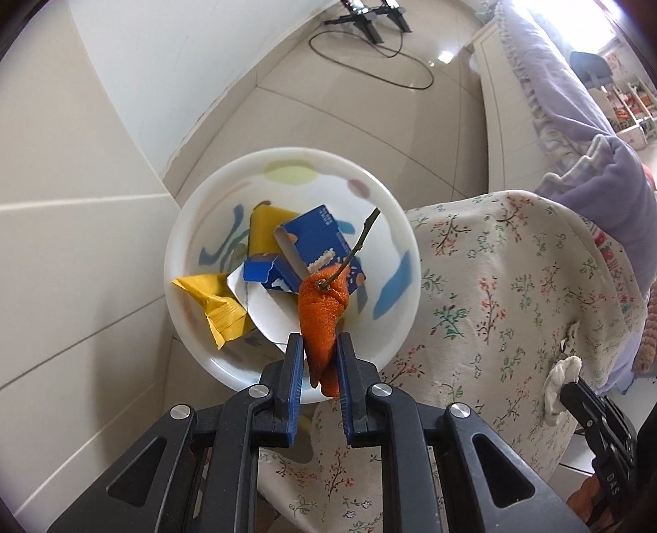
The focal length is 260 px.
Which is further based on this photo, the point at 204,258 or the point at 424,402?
the point at 204,258

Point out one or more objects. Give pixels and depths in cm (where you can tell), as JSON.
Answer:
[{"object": "white wall", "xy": [181, 77], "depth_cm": 25.1}, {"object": "purple pillow", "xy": [613, 186]}, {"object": "twig stem", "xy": [352, 254]}, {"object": "white trash bin", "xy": [202, 228], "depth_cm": 18.9}]

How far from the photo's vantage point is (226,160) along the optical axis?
481mm

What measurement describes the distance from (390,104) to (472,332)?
2.286 feet

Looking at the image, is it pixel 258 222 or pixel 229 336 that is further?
pixel 258 222

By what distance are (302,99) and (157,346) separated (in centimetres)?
63.2

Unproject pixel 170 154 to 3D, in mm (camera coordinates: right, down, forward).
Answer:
(-273, -198, 354)

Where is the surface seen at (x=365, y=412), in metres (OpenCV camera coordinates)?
(0.012, 0.046, 0.071)

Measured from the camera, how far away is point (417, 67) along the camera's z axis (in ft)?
2.355

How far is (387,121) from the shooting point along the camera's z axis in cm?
61.9

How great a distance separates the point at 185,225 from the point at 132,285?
0.403 ft

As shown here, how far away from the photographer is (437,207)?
31.5cm

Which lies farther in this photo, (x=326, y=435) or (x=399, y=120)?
(x=399, y=120)

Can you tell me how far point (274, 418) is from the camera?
0.068 m

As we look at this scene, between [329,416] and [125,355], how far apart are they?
0.829 ft

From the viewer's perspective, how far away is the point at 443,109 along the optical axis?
0.708 metres

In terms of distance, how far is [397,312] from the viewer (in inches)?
7.67

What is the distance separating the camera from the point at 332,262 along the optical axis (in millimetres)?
246
